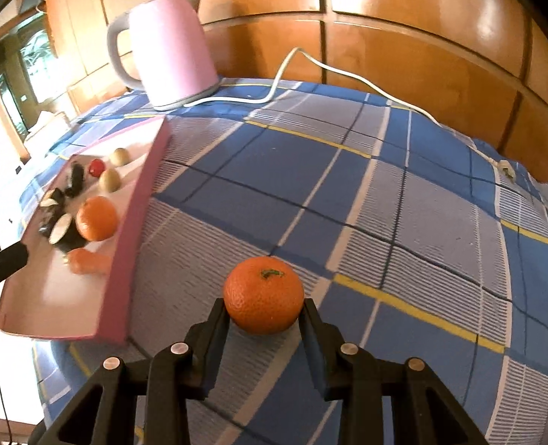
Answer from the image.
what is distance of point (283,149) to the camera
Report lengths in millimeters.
Roughly 243 millimeters

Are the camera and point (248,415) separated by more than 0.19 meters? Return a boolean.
False

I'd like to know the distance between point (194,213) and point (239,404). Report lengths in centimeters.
Roughly 14.7 centimeters

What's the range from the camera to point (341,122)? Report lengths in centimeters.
Roughly 28.4 centimeters

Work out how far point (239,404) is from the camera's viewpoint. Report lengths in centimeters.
Roughly 9.3 centimeters

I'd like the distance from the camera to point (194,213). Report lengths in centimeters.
Roughly 18.6 centimeters

